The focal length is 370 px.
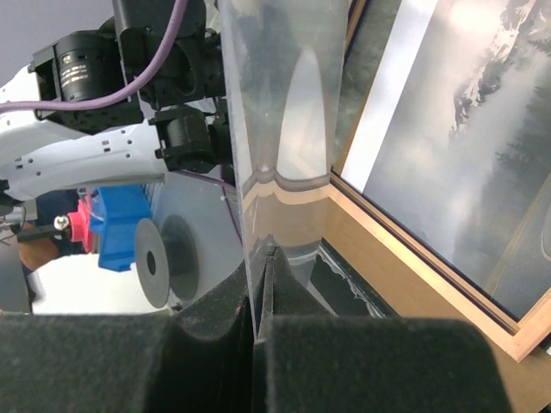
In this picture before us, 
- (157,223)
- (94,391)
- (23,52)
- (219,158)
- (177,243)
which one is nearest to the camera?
(94,391)

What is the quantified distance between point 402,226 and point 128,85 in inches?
11.76

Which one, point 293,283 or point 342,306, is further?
point 342,306

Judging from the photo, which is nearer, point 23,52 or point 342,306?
point 342,306

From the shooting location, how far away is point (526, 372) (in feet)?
1.019

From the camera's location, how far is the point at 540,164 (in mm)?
290

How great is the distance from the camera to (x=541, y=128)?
28.7 centimetres

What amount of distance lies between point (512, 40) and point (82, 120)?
37.8cm

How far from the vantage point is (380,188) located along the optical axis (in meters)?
0.413

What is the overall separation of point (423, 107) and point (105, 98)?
29.4cm

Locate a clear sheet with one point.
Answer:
(290, 129)

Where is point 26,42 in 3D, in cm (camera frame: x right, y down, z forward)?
(-40.7, -26.8, 60.9)

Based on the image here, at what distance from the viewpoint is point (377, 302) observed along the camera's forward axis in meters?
0.430

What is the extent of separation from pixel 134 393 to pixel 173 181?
86.1 cm

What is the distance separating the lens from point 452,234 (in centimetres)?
35.3

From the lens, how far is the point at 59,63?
0.327 metres

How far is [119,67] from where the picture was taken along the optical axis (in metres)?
0.342

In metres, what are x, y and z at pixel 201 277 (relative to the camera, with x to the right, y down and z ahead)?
(-0.157, 0.150, 0.792)
